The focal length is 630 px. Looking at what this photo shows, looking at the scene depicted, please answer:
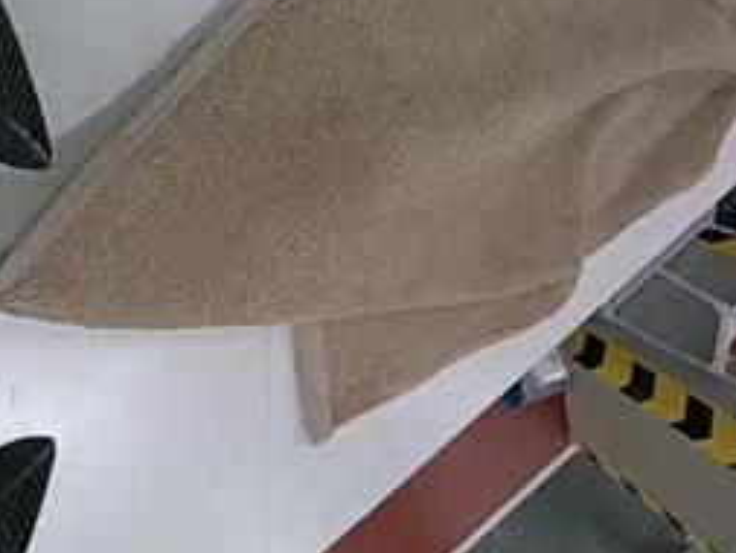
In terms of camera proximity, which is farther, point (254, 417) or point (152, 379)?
point (254, 417)

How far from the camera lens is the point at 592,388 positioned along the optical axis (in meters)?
2.34

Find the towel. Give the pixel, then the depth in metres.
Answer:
[365,158], 0.271 metres

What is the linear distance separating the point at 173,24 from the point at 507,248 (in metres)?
0.22

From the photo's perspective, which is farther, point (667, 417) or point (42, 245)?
point (667, 417)

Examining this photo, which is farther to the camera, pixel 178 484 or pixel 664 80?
pixel 664 80

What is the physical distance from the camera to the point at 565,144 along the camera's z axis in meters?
0.37

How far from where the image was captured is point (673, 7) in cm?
37.2

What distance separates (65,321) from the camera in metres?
0.22

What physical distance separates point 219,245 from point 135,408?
0.314 ft

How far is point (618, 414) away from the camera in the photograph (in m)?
2.31

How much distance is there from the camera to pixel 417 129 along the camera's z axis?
0.28m

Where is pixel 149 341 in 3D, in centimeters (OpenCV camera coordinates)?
(-9.8, 2.9, 27.3)

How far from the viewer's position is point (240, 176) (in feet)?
0.83

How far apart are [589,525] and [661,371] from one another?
6.542 feet

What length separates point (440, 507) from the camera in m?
2.45

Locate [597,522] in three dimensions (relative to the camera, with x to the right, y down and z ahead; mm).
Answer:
(1322, 1436, 3792)

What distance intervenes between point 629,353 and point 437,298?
2024 mm
